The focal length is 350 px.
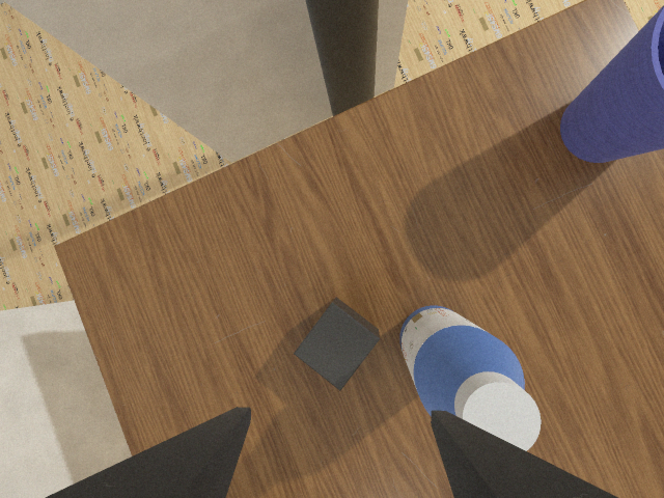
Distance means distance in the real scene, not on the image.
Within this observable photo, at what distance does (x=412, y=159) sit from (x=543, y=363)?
188 millimetres

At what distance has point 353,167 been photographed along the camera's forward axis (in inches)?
11.35

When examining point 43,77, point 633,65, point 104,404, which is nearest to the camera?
point 633,65

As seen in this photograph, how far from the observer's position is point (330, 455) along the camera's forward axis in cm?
28.4

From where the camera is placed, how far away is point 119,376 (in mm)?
303

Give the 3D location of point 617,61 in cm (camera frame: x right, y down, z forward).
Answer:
(16.4, -10.8, 20.2)

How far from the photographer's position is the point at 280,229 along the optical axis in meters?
0.293

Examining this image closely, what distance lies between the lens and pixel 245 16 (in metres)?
0.559

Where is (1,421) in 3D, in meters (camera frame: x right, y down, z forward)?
(-0.403, 0.211, 0.428)

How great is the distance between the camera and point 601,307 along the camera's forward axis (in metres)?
0.267

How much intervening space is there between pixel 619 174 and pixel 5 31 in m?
1.711

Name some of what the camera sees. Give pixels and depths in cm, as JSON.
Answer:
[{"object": "block", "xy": [338, 343], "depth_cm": 24.9}, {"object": "cup", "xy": [621, 103], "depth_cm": 19.9}, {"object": "bottle", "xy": [469, 375], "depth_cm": 15.8}]

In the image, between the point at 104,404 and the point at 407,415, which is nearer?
the point at 407,415

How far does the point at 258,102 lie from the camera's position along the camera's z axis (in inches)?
32.00

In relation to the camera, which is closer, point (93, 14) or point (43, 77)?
point (93, 14)

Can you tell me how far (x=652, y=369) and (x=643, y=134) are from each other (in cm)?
17.8

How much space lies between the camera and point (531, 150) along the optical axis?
27.5 centimetres

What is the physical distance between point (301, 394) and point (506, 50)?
1.057 ft
